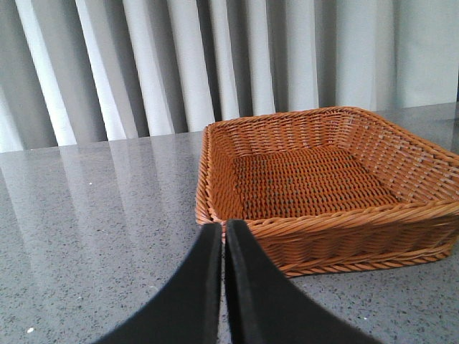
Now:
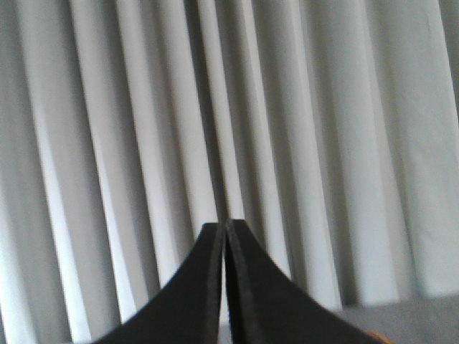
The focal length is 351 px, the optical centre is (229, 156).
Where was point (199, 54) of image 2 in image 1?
out of view
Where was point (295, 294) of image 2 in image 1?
on the gripper
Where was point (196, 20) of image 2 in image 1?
out of view
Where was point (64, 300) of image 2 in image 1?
[46, 111]
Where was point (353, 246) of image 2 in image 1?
[338, 57]
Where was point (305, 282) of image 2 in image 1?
[286, 95]
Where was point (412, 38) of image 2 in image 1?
out of view
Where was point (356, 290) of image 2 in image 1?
[335, 103]
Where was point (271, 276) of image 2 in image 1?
on the gripper
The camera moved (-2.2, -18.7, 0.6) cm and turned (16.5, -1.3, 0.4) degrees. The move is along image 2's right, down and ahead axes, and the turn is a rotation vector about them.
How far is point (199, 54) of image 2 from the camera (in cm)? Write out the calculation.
Match in image 1: out of view, so can't triangulate
Depth ≈ 75.2 cm
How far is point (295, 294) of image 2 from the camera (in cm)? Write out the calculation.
Match in image 1: it moves with the camera, so can't triangulate
Depth ≈ 7.2 cm
